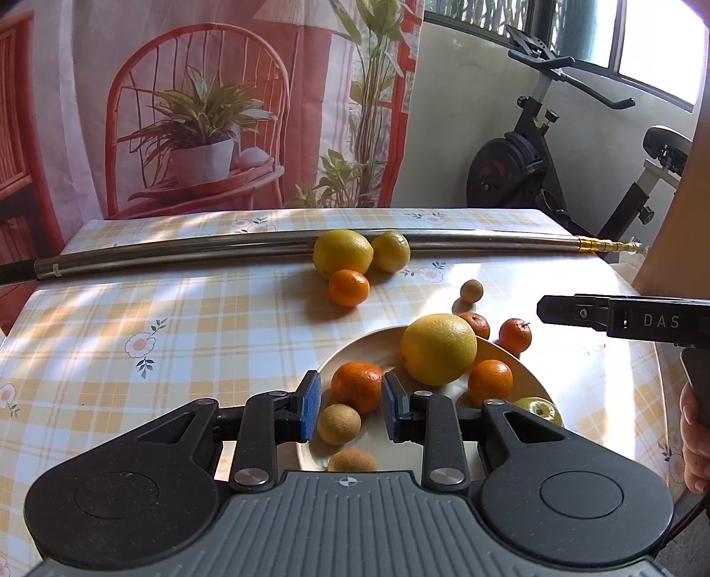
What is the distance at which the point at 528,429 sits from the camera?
0.078 m

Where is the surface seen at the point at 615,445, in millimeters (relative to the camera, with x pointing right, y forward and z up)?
(248, 211, -135)

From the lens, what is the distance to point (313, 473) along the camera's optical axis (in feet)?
0.202

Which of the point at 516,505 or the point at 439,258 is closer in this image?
the point at 516,505

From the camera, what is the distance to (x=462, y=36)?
107.6cm

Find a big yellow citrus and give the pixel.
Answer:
(438, 349)

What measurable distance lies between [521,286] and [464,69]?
1343mm

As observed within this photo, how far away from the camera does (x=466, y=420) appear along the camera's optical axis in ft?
0.307

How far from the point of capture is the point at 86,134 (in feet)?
1.219

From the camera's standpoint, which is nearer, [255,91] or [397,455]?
[397,455]

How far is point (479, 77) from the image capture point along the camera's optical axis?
1.205 metres

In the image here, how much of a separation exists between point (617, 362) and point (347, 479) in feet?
1.299

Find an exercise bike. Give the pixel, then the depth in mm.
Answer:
[524, 164], 1077 mm

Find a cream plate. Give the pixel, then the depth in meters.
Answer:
[377,351], 0.264 meters

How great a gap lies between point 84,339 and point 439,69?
5.111ft

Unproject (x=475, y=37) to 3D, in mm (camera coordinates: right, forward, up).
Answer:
(583, 1078, 1205)

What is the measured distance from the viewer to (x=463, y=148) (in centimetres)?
141.8

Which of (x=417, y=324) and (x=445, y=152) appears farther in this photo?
(x=445, y=152)

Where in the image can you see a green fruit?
(537, 407)

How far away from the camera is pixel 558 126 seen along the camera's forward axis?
1088 millimetres

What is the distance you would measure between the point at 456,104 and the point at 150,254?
57.92 inches
